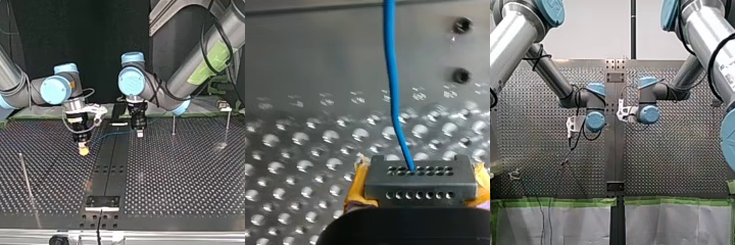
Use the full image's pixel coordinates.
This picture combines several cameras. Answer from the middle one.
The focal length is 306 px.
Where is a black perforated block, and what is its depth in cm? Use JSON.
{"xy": [422, 179], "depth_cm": 11.8}
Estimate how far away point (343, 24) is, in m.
0.186
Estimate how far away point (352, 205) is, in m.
0.118
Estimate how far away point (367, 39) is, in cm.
18.8
